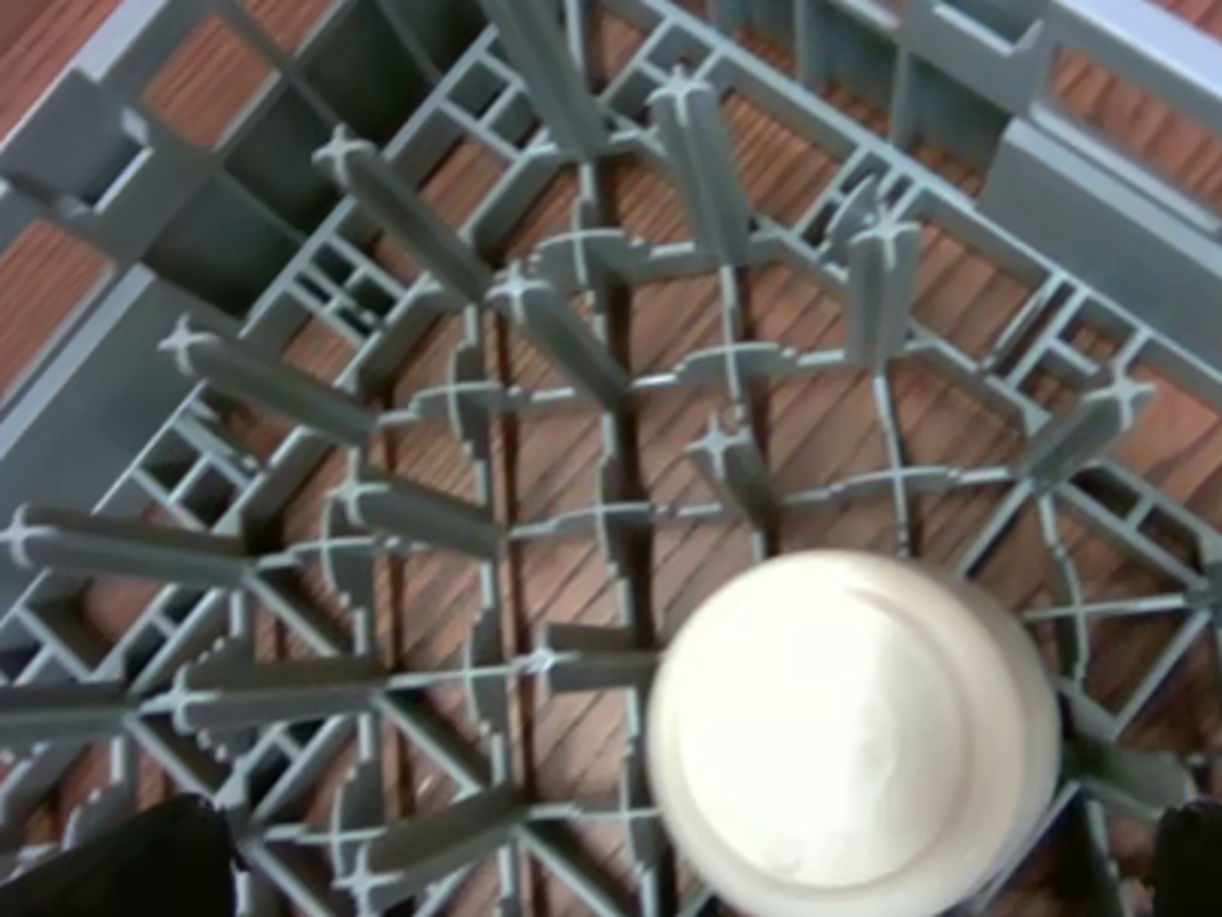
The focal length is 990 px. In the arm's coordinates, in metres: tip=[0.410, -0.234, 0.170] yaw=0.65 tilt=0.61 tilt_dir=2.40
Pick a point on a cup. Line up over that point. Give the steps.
Cup: pixel (851, 746)
Where the gripper would land: (731, 793)
Gap right in the picture ≈ 0.017 m
Gap up in the picture ≈ 0.007 m
Picture right, in the arm's axes = (cos(yaw), sin(yaw)) = (cos(0.65), sin(0.65)) = (0.796, 0.605)
Picture up, in the arm's axes = (-sin(yaw), cos(yaw)) = (-0.605, 0.796)
Move = gap right · picture right + gap up · picture up = 0.017 · (0.796, 0.605) + 0.007 · (-0.605, 0.796) = (0.009, 0.016) m
Target = tip + move = (0.410, -0.234) + (0.009, 0.016) = (0.419, -0.218) m
Distance to move = √(0.009² + 0.016²) = 0.018 m
Lined up to begin with (within 0.02 m)? 0.018 < 0.02, so yes
